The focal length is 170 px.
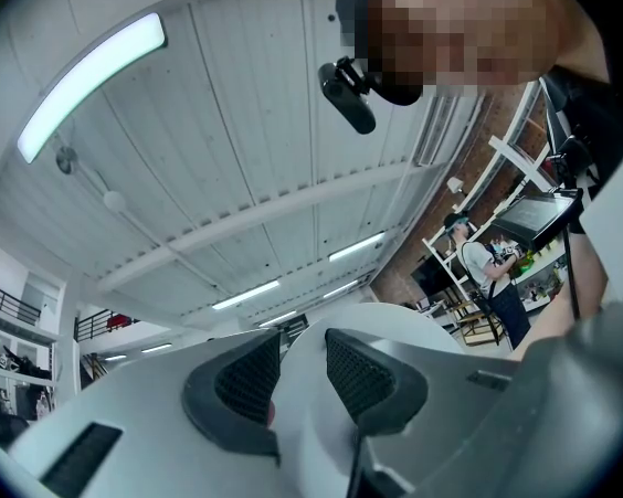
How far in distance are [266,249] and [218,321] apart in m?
2.888

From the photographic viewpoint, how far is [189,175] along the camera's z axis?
1.187m

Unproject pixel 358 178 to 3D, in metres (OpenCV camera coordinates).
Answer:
(0.605, -0.902, 2.017)

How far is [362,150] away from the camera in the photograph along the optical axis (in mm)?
1816

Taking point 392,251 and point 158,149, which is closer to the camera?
point 158,149

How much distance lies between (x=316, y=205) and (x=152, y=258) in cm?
217.8

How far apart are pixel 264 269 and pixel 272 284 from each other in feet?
1.788

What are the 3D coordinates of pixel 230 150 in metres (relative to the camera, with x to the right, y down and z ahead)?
(-0.683, -0.843, 1.213)

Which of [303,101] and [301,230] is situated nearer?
[303,101]

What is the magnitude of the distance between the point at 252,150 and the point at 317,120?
65.9 cm

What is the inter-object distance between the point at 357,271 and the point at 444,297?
8.226 feet

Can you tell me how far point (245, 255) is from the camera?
8.091ft

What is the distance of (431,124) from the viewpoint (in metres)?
1.595

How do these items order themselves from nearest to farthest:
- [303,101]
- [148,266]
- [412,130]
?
[303,101], [148,266], [412,130]

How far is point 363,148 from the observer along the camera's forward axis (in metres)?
1.790

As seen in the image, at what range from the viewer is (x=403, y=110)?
1516 millimetres

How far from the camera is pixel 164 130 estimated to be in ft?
2.672

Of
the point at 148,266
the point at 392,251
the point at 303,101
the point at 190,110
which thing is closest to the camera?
the point at 190,110

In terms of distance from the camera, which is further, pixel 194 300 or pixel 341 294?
pixel 341 294

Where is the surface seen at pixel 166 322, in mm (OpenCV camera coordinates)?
(-2930, 1522, 2553)

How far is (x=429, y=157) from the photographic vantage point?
1.955 meters

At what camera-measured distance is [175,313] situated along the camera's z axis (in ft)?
9.457

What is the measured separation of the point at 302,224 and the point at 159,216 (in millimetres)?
1815
